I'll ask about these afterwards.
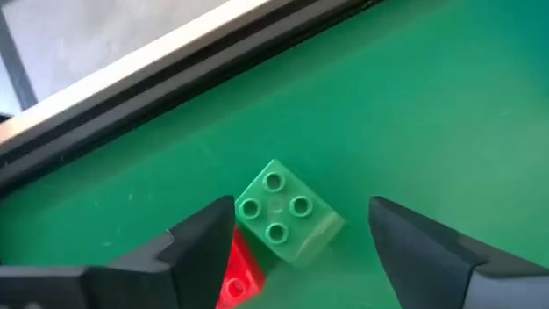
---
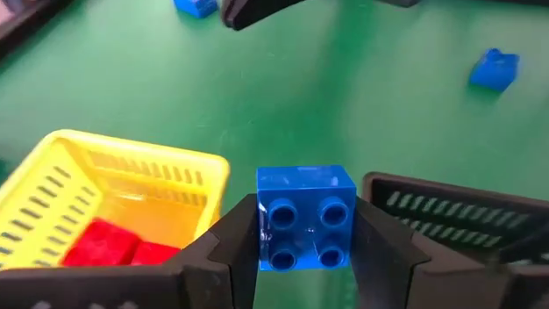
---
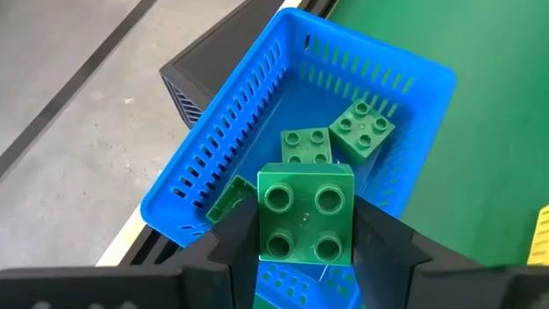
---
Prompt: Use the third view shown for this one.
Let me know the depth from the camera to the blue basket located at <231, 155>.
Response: 18.5cm

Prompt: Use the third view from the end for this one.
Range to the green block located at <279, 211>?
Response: 13.1cm

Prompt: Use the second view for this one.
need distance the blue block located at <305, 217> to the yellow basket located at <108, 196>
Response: 17.1cm

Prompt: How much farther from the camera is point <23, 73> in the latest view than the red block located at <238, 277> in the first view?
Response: 116.8cm

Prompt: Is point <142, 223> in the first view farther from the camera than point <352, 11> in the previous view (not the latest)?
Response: nope

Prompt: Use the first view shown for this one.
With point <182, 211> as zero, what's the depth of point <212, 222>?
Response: -7.8cm

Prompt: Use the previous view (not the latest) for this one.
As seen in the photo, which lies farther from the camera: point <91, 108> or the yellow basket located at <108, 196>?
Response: point <91, 108>

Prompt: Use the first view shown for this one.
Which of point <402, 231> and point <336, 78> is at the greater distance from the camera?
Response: point <336, 78>

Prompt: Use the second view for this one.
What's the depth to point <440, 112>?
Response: 24.9cm

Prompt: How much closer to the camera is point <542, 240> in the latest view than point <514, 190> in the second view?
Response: 4.3cm

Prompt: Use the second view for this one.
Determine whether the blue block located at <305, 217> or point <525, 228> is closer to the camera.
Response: the blue block located at <305, 217>

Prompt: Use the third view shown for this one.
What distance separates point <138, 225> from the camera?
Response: 17.5cm

